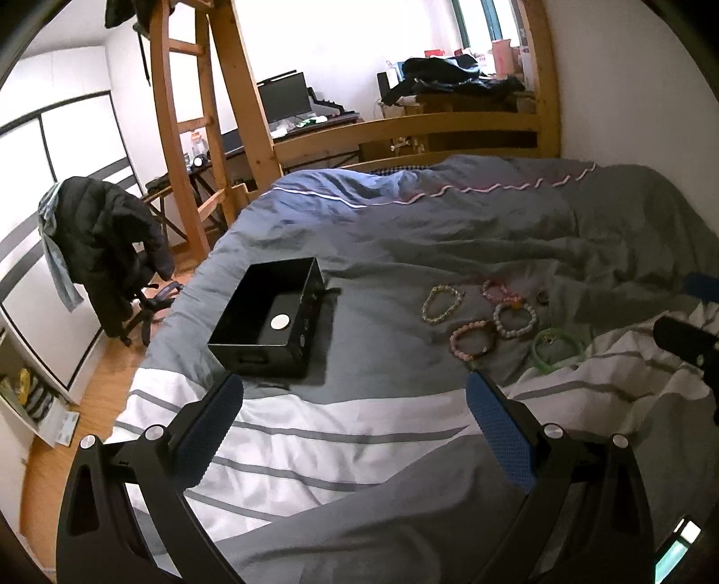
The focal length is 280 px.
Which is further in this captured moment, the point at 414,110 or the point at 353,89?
the point at 353,89

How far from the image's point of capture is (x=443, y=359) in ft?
1.038

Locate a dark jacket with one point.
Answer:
(108, 242)

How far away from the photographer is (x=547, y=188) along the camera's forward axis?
52.3cm

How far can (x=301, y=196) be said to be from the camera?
617 mm

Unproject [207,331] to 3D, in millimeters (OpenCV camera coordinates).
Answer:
(-231, 51, 381)

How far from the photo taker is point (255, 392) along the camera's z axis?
0.327m

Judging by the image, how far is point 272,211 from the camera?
568 millimetres

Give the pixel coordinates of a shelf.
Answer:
[31, 395]

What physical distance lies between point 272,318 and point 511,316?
0.360 metres

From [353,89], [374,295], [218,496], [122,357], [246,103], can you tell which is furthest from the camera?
[353,89]

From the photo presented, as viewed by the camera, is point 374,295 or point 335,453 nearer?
point 335,453

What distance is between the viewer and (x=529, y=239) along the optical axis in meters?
0.431

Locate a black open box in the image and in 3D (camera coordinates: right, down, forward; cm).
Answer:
(270, 319), at (-14.0, 3.3, 43.1)

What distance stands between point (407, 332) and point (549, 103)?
1.076m

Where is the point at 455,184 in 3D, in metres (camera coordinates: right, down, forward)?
(0.239, -0.278, 0.608)

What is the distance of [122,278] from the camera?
104.8cm

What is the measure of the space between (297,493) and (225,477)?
3.38 inches

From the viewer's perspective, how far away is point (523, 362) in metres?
0.286

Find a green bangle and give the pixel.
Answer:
[558,350]

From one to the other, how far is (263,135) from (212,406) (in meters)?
0.940
